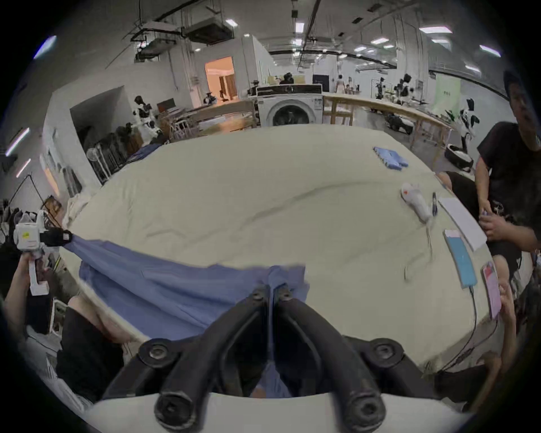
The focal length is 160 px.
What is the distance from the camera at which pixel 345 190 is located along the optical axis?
387 millimetres

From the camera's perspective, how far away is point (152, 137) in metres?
2.835

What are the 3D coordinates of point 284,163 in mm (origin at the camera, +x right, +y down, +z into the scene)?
(47, -178, 522)

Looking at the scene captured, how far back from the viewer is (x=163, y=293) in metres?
0.186

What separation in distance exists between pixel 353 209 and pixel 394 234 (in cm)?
11.4

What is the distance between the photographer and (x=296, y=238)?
0.302 meters

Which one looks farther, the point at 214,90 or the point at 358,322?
the point at 214,90

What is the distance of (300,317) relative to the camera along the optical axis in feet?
0.268

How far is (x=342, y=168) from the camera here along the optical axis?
47.3cm

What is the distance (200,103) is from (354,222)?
22.695 feet

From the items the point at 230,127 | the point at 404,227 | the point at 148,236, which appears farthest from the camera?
the point at 230,127

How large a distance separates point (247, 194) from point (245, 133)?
0.630 meters

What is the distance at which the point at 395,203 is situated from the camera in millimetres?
336

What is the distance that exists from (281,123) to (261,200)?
1.303 m

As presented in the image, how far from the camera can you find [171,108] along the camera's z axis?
3.919 meters

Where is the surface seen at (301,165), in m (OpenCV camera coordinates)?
(0.104, -0.171, 0.506)

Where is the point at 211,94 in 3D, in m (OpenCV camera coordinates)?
(-1.356, -2.799, 2.828)

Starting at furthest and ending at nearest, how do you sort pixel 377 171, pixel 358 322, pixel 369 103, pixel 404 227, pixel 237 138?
pixel 369 103
pixel 237 138
pixel 377 171
pixel 404 227
pixel 358 322

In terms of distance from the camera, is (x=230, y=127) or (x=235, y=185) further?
(x=230, y=127)

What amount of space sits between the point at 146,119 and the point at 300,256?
4.359m

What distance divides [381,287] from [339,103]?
5.077ft

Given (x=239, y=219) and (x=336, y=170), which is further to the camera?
(x=336, y=170)

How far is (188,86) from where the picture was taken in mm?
3947
